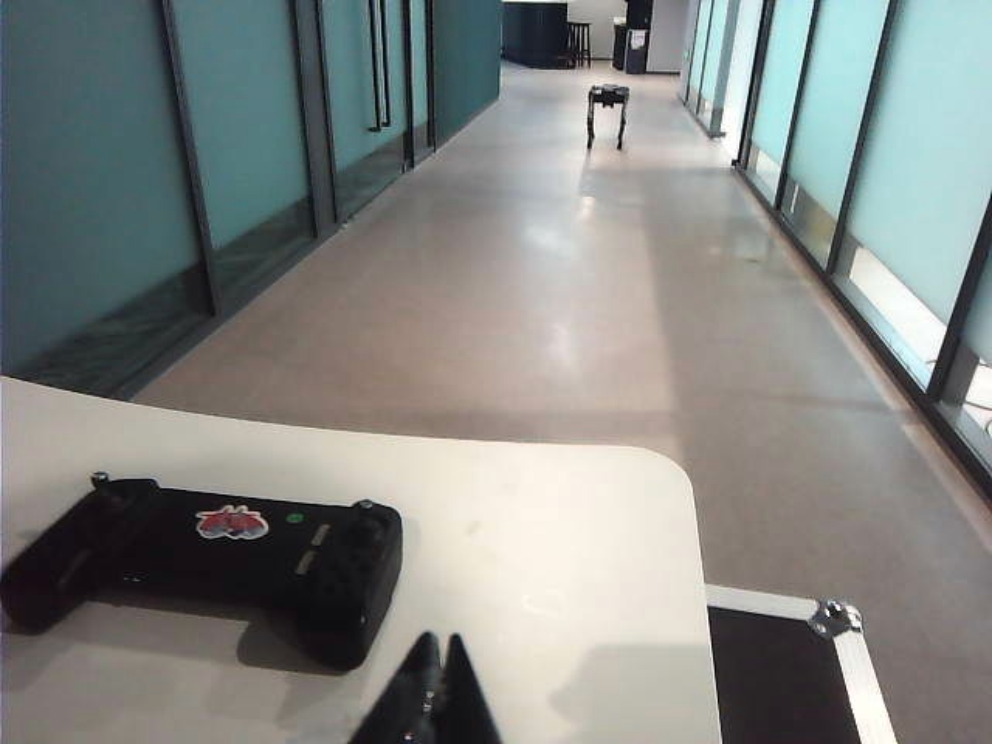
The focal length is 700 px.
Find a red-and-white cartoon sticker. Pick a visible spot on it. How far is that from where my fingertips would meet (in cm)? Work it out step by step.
Where the fingertips would meet: pixel (439, 644), depth ≈ 9.6 cm
Red-and-white cartoon sticker: pixel (236, 523), depth ≈ 45.9 cm
Forward = object depth − fingertip depth = 45.9 − 9.6 = 36.3 cm
Right of the fingertips ≈ -16.5 cm
Down from the fingertips ≈ 6.2 cm
Total distance = √(forward² + right² + down²) = √(36.3² + (-16.5)² + 6.2²) = 40.4 cm
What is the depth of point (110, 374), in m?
1.97
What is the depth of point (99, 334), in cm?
191.0
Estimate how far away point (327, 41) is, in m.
3.17
